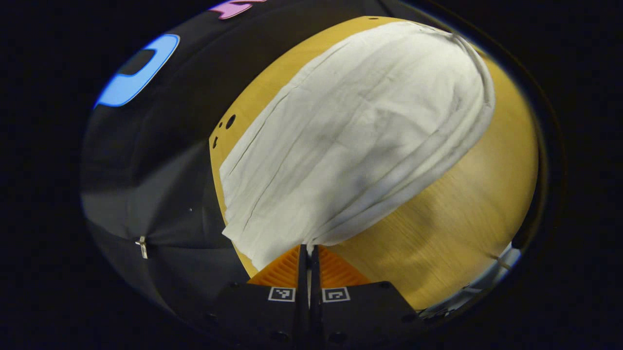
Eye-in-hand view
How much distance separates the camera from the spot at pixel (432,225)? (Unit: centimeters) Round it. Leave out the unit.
10
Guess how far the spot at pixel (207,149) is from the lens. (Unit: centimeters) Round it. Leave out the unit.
52
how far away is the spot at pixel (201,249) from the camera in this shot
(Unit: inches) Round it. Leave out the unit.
16
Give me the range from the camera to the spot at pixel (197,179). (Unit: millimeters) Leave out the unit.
492
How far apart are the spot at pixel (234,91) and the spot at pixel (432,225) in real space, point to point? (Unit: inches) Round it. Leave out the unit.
25
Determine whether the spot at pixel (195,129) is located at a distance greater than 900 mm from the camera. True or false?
False.
